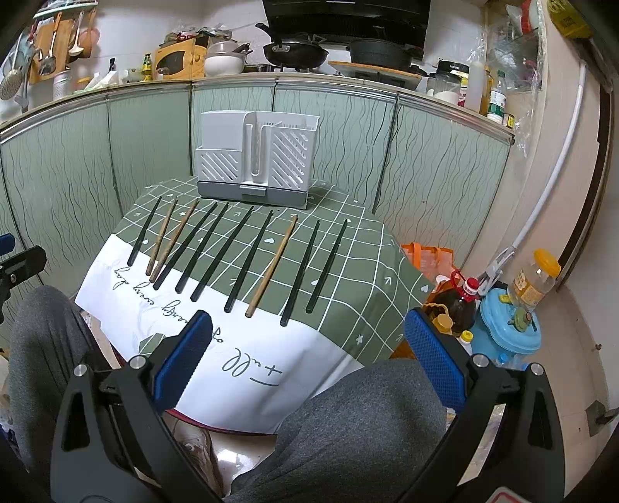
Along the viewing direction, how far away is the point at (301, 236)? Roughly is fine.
16 in, roughly.
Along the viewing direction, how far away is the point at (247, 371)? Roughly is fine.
8 in, roughly.
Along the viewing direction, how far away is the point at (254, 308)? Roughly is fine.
10 in, roughly.
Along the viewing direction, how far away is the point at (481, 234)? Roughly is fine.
29 in, roughly.
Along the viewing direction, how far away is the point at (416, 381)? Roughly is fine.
7 in, roughly.
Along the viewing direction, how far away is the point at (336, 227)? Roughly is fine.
17 in, roughly.
